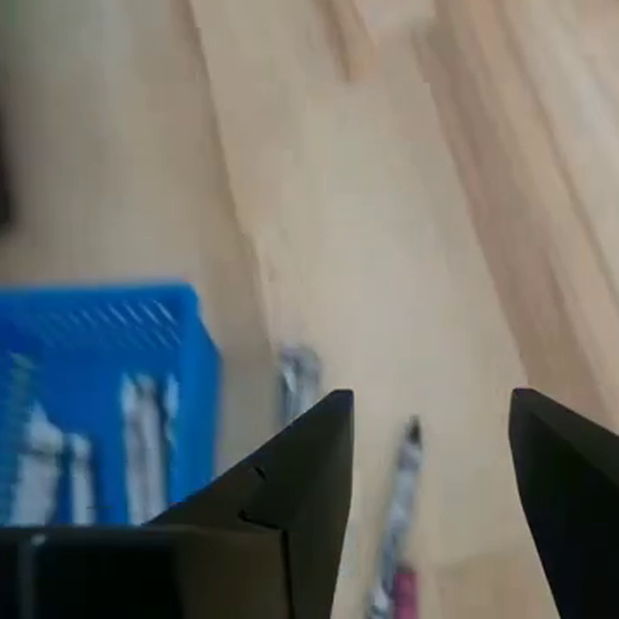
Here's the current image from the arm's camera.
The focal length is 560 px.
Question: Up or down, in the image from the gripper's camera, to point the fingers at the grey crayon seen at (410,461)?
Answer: down

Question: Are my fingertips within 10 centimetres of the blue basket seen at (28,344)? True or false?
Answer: false

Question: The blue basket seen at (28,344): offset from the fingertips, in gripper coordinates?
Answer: left 17.2 centimetres, down 4.6 centimetres and forward 13.4 centimetres

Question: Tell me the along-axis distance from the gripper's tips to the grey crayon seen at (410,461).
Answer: 10.8 centimetres

